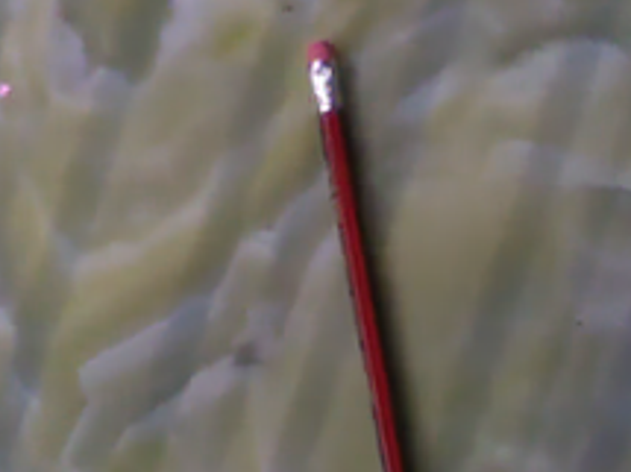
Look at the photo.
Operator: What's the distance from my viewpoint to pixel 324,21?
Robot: 36.2 cm
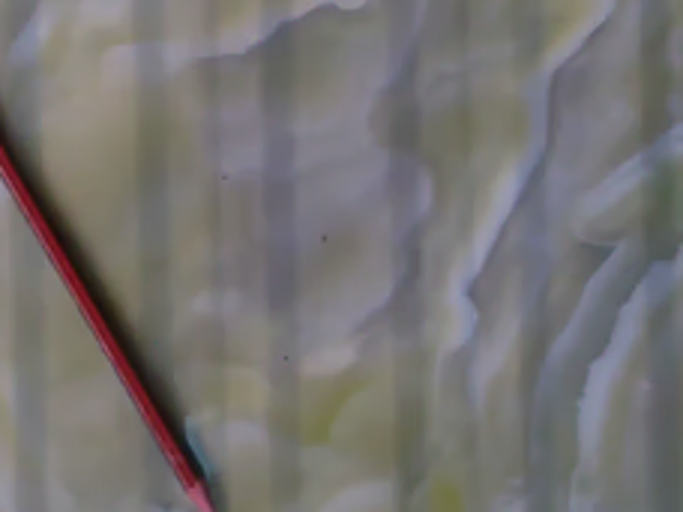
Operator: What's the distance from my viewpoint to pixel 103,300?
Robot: 41.8 cm
